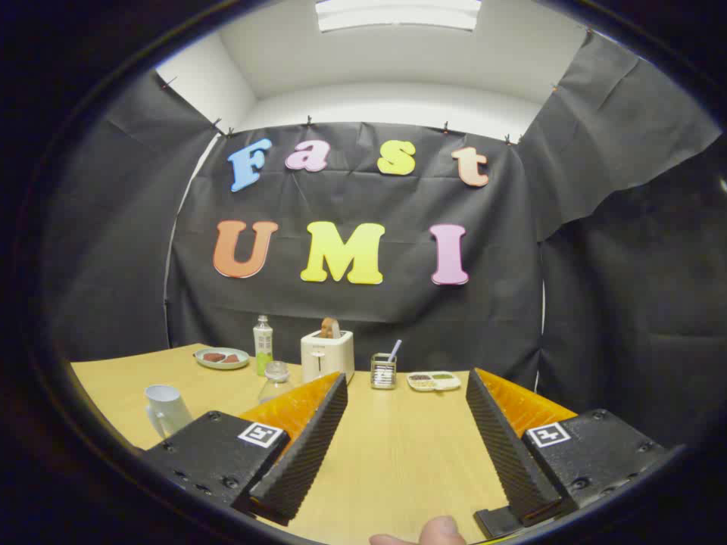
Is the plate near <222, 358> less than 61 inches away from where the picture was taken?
yes
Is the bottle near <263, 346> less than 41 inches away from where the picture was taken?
yes
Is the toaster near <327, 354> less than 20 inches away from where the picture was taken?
no
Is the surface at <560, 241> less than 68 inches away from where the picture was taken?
yes
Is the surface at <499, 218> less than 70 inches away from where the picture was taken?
yes
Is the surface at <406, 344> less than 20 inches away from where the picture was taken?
no
